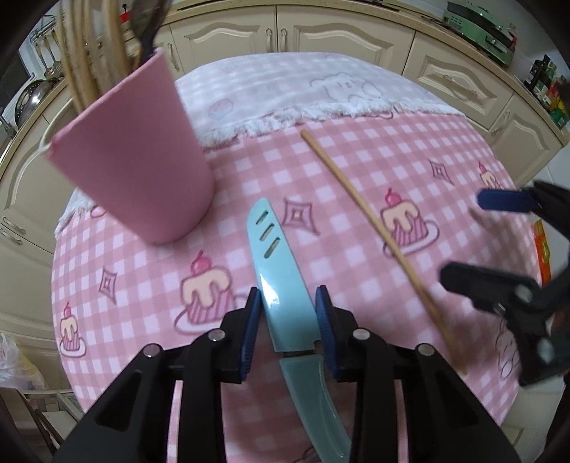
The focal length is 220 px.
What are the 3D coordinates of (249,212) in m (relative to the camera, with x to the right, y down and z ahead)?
(-0.025, -0.018, 0.148)

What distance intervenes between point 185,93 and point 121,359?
291mm

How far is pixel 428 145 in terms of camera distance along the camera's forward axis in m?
0.175

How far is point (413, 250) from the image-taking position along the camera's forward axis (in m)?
0.136

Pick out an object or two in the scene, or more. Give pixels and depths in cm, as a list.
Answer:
- cup (139, 157): 7.7 cm
- pale turquoise knife (281, 285): 12.3 cm

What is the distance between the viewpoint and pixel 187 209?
5.07 inches

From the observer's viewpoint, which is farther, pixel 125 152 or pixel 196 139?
pixel 196 139

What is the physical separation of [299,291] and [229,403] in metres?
0.084

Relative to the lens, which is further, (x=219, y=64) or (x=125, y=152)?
(x=219, y=64)

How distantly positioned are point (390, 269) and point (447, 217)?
0.076m

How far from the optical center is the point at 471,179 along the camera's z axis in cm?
16.1

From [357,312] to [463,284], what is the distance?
65mm

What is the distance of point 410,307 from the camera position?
0.122 metres

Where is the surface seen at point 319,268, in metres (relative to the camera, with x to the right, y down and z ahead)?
(0.020, 0.018, 0.134)

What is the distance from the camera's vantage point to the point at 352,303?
0.125 meters

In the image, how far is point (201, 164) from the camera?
130mm

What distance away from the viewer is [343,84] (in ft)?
0.678
